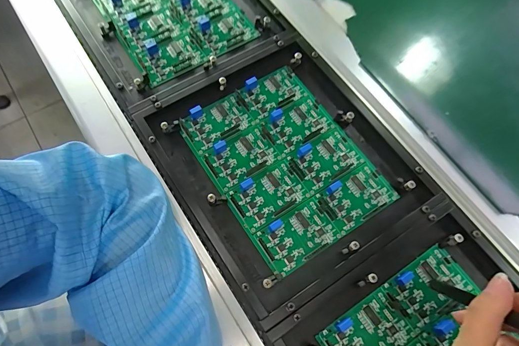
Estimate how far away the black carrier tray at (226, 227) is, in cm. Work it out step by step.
Endpoints: (177, 89), (303, 290)
Real size ≈ 25.4 cm
Size in the image = √((303 − 177)² + (290 − 89)²) = 237 px
Focal length ≈ 300 px
Depth = focal length × real size ÷ size in the image = 300 × 25.4 ÷ 237 = 32.2 cm
